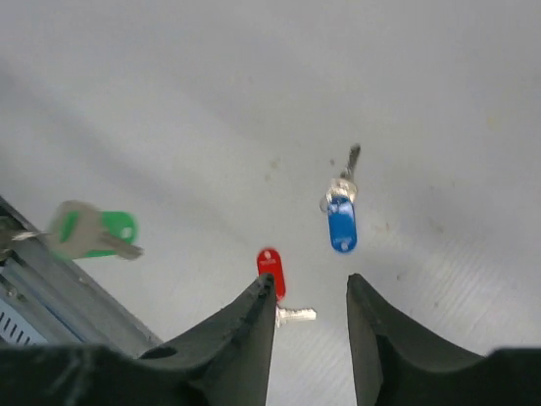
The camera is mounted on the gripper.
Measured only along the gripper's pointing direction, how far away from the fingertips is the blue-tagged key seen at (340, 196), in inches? Estimated 5.9 in.
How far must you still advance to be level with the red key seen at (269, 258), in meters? 0.120 m or so.
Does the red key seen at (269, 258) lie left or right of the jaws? Easy: left.
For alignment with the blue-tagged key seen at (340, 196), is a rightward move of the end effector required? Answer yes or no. yes
